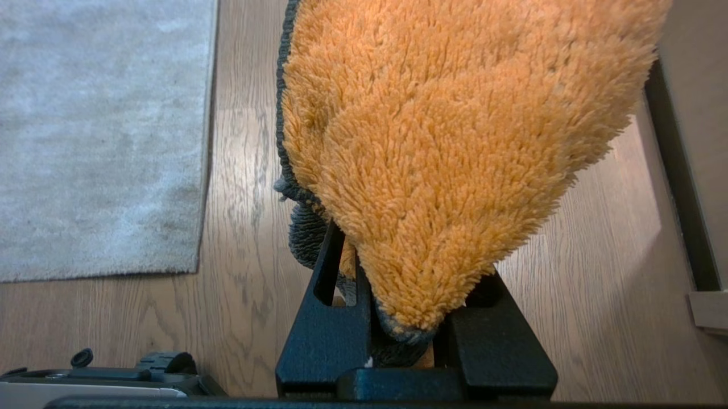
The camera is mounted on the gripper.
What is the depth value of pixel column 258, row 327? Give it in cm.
Roughly 65.3 cm.
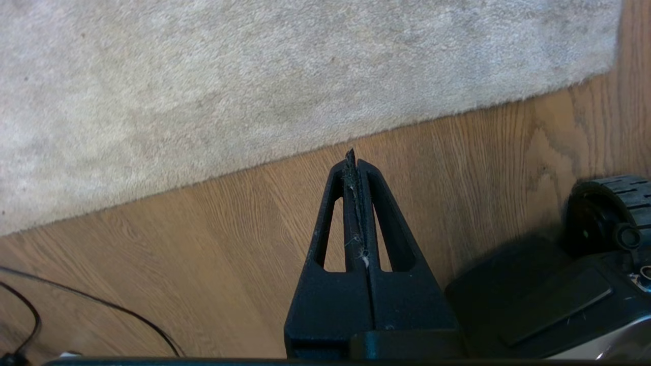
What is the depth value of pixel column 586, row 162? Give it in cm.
Roughly 47.7 cm.
